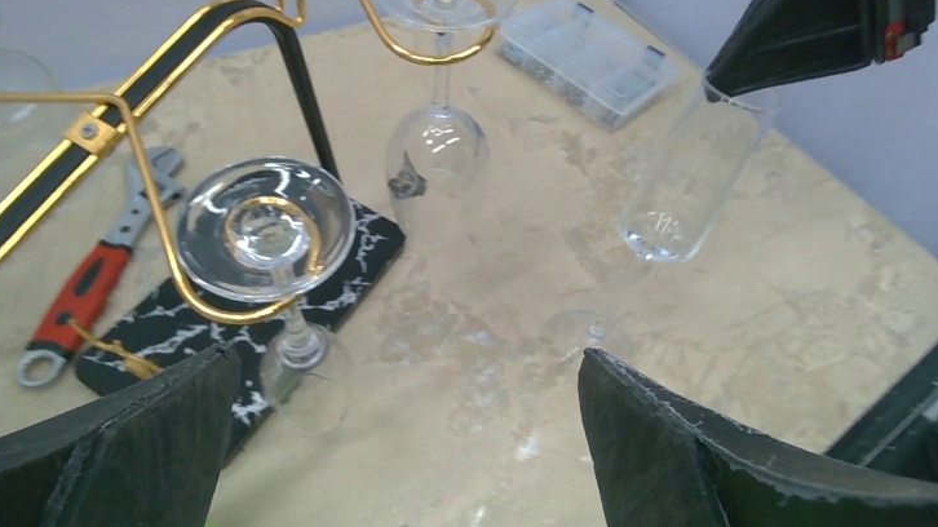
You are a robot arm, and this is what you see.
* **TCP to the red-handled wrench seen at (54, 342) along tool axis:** 157 mm.
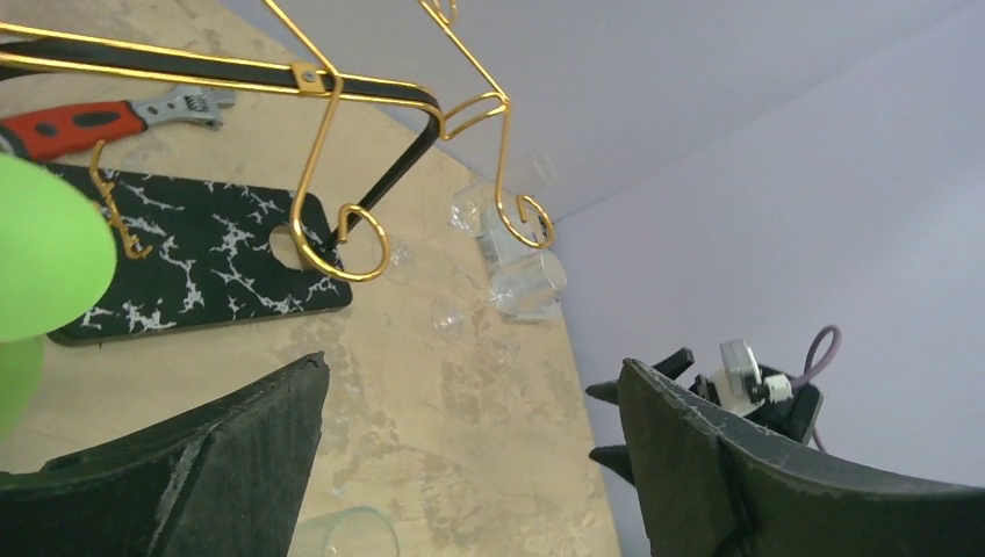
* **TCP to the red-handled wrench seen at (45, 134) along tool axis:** 254 mm.
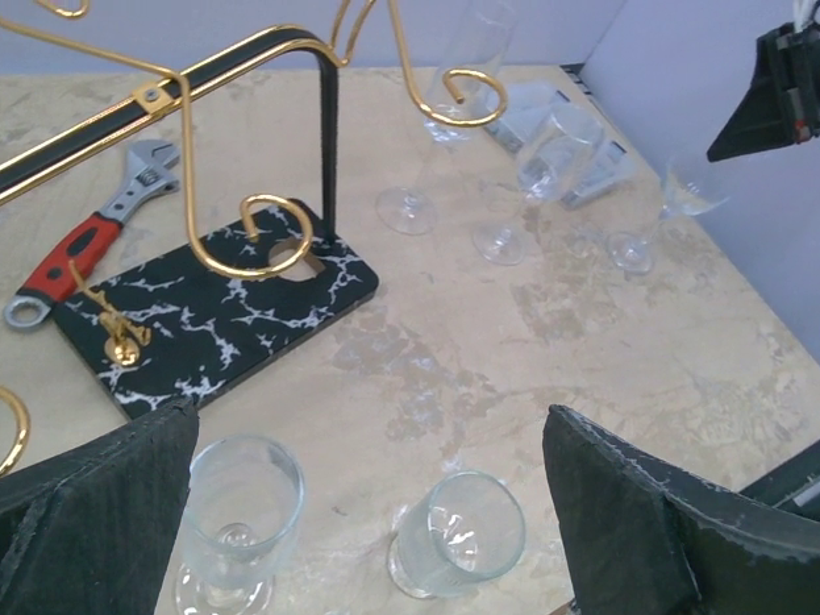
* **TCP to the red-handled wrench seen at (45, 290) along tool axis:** 250 mm.
